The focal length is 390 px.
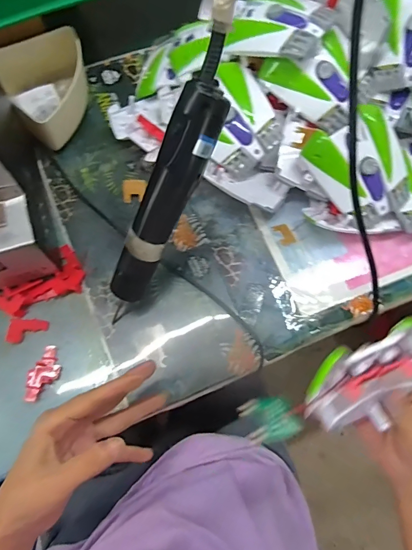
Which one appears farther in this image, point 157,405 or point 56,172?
point 56,172

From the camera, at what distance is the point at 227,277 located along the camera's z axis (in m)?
0.421

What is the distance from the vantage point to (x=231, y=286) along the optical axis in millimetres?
418

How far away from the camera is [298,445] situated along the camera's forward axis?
1.093 m

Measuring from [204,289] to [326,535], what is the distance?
92.5 cm

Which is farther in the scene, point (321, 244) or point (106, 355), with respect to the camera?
point (321, 244)

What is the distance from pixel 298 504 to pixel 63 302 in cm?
38.4

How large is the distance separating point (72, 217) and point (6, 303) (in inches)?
4.64

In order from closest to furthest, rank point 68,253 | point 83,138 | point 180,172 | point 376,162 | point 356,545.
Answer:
point 180,172
point 376,162
point 68,253
point 83,138
point 356,545

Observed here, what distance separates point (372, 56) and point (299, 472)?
1.027 m

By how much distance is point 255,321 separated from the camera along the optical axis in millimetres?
406

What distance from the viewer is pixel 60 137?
0.454m

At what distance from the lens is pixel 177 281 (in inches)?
16.48

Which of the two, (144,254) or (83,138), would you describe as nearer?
(144,254)

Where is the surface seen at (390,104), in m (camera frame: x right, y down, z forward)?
(0.198, -0.182, 0.415)

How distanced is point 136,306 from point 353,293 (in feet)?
0.762

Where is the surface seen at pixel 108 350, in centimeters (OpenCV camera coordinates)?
(-9.8, 7.7, 39.1)

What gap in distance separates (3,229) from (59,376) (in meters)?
0.149

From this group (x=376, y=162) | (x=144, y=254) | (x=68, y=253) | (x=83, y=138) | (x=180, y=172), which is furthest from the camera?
(x=83, y=138)

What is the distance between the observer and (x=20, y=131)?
414 mm

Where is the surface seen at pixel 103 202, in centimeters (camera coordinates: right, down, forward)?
(-11.9, -8.3, 44.9)

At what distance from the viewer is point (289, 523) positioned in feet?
1.493

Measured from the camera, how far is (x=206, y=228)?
1.444 ft
